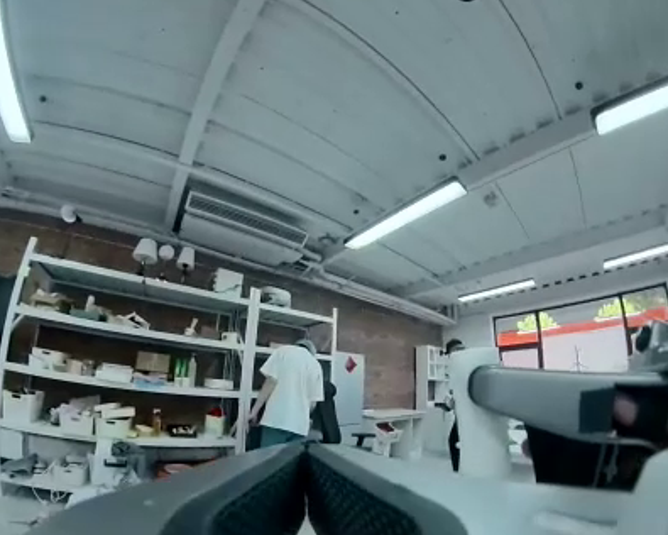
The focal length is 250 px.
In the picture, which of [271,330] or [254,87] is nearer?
[254,87]

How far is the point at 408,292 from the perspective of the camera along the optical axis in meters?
4.698

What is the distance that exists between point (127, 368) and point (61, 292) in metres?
1.233

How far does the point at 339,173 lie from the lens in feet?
7.714

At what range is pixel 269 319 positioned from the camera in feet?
9.470

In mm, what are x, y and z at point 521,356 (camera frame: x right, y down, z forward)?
(4040, 1697, 4698)

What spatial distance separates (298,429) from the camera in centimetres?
152.8

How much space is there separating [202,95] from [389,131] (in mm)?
1336

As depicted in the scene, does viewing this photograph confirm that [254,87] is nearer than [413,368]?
Yes

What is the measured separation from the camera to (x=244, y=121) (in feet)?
5.890

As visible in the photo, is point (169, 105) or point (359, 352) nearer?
point (169, 105)

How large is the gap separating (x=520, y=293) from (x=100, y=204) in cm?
734.5

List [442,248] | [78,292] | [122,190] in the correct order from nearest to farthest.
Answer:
[78,292] < [122,190] < [442,248]

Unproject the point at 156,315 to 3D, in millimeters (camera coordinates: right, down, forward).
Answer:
(-1854, 453, 2260)

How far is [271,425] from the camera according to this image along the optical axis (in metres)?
1.494

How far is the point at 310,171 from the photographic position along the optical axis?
232.7 centimetres

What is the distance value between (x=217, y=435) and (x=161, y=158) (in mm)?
2414

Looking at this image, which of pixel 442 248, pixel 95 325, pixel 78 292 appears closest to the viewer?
pixel 95 325

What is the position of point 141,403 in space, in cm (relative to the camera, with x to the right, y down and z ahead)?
(-183.8, 125.7, 179.7)

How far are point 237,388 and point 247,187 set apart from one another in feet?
6.833

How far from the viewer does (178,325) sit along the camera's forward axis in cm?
237.4

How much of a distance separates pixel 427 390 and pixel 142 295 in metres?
4.858

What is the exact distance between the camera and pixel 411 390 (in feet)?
14.919
